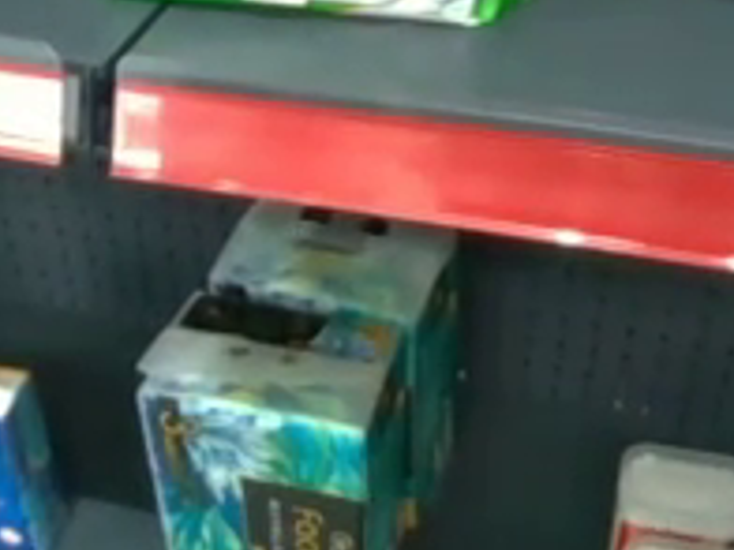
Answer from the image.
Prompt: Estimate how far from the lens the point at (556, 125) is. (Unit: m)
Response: ~0.48 metres.

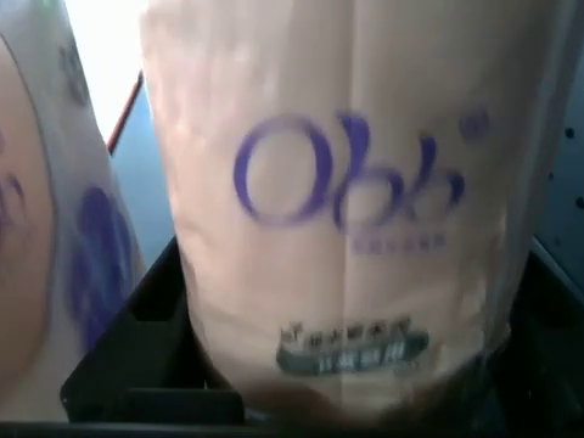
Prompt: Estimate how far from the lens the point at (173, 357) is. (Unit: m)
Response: ~0.08 metres.

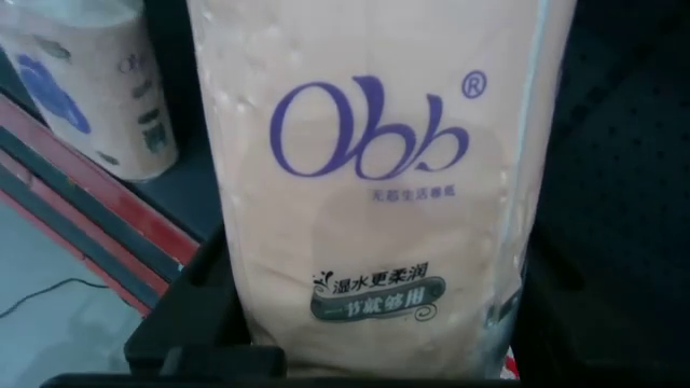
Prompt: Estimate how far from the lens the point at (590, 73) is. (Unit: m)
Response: ~0.34 metres.

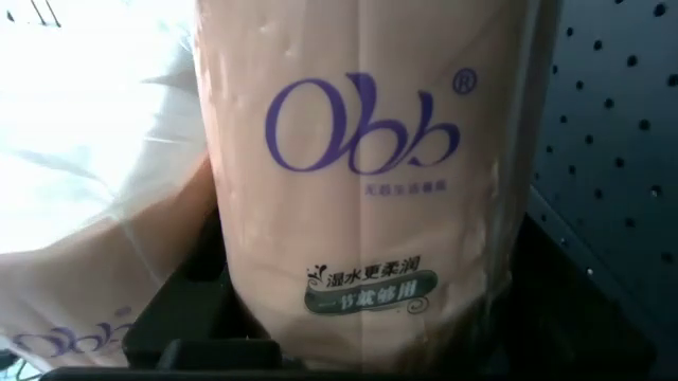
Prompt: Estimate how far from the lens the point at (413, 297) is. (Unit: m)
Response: ~0.07 metres.

